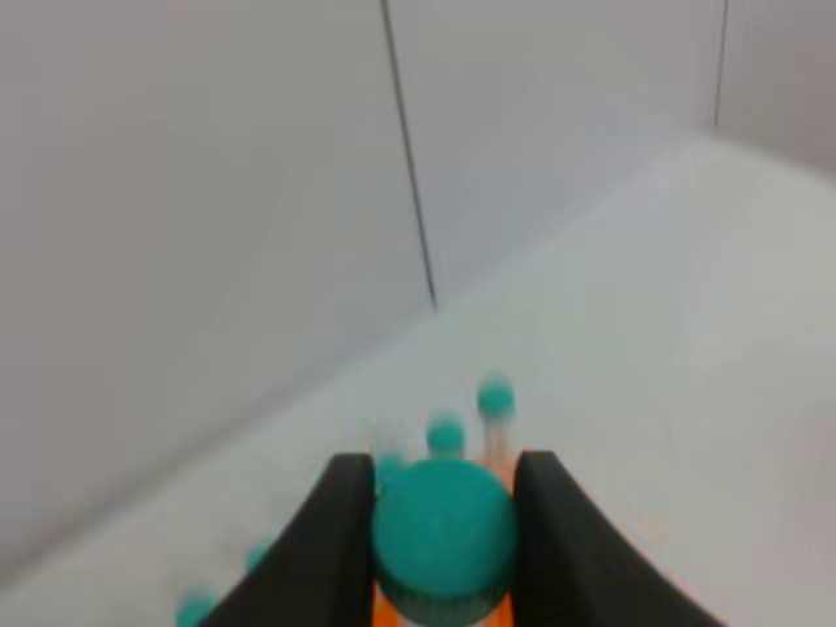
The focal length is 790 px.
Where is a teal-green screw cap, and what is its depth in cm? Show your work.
Pixel: (494, 397)
Edge pixels: (477, 397), (514, 397)
Span in pixels = 514 − 477 = 37 px
Physical span ≈ 2.8 cm
Distance from the camera = focal length × physical span ÷ span in pixels = 790 × 2.8 ÷ 37 = 59.8 cm
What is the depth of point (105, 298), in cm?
48.4
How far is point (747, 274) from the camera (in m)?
0.701
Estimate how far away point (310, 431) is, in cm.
63.1
